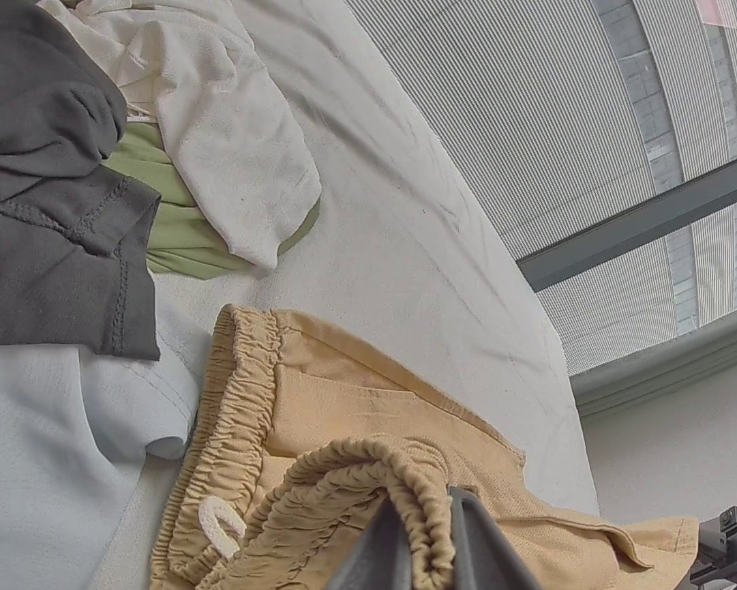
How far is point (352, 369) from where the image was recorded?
0.235 meters

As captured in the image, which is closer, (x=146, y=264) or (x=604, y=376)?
(x=146, y=264)

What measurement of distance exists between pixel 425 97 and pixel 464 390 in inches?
39.83

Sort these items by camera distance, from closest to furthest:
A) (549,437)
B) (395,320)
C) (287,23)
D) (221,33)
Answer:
(221,33)
(395,320)
(287,23)
(549,437)

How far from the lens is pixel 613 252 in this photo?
117.4 centimetres

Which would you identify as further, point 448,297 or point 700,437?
point 700,437

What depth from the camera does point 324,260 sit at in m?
0.303

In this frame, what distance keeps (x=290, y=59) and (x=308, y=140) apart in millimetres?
134

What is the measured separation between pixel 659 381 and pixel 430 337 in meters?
1.863

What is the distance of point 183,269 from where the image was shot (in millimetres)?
196

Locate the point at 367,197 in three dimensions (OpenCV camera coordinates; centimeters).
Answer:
(-0.3, -11.5, 41.3)

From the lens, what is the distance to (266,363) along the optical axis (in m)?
0.170

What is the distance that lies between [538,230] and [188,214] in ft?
4.629

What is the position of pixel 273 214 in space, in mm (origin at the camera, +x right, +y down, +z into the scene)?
(-68, -57, 250)

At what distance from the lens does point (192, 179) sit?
0.197 meters

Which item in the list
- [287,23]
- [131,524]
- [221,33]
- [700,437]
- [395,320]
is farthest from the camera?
[700,437]

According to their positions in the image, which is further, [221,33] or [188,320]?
[221,33]

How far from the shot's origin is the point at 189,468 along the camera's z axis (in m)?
0.140

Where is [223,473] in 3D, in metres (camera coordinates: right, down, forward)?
(-0.059, 0.069, 0.127)

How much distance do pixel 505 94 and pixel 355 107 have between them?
2.648 feet

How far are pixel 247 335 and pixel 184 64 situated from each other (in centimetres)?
17.3

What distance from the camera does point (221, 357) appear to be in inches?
6.54

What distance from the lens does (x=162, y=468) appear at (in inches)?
5.70
